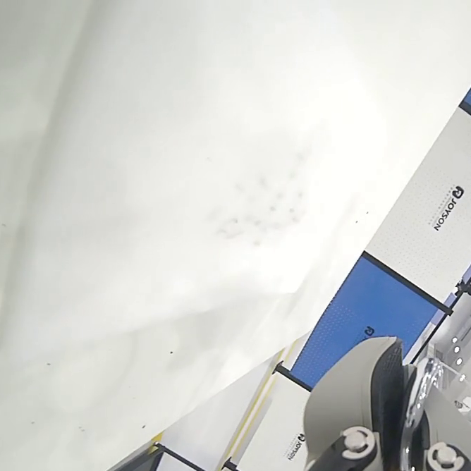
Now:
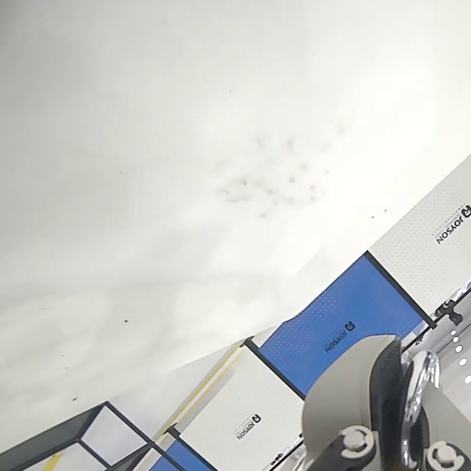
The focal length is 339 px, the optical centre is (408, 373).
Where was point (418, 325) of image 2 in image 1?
[435, 315]
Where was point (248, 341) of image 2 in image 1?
[279, 366]
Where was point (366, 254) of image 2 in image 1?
[364, 255]
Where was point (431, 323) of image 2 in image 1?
[447, 310]
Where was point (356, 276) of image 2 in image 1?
[361, 278]
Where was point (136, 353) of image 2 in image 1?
[182, 381]
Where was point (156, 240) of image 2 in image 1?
[179, 280]
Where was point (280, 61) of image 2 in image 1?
[236, 124]
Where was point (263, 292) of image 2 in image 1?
[275, 310]
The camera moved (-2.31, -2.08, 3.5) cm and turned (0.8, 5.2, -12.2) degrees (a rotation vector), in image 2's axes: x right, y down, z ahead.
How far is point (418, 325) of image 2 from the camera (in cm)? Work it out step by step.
Same point in image 1: (435, 315)
Lens distortion: small
With the camera's turn undone = (435, 315) rotated by (-0.8, -5.2, 12.2) degrees = (415, 324)
Shift in x = 415 - 418 = -3 px, too small to triangulate
Estimated depth ~ 327.2 cm
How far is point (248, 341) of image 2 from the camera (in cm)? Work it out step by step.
Same point in image 1: (279, 366)
Lens distortion: small
With the camera's turn undone = (279, 366) rotated by (-0.8, -5.2, 12.2) degrees = (247, 339)
Shift in y = 339 - 341 = -2 px, too small to triangulate
Estimated depth ~ 362.6 cm
